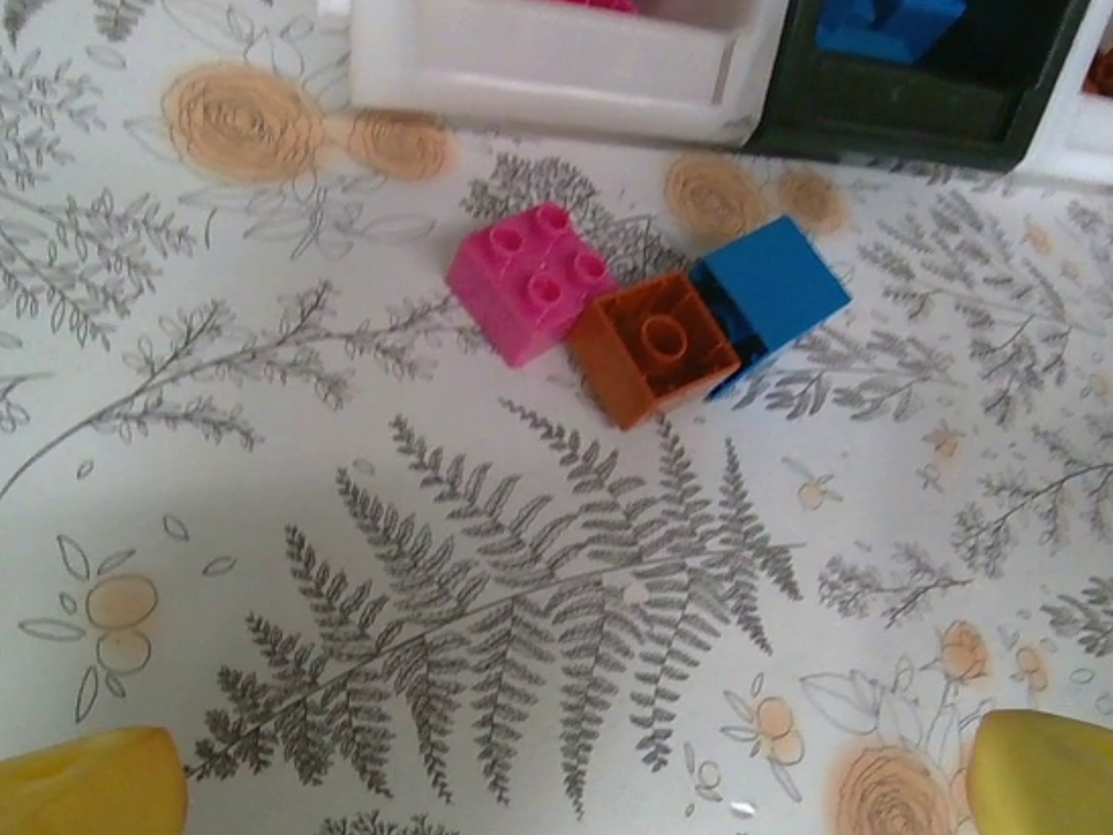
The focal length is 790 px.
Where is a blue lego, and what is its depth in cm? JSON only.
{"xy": [766, 285], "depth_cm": 21.4}
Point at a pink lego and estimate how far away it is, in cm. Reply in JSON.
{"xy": [522, 275], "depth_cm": 20.0}
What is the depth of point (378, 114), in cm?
22.7
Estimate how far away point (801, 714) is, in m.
0.207
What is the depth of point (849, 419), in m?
0.252
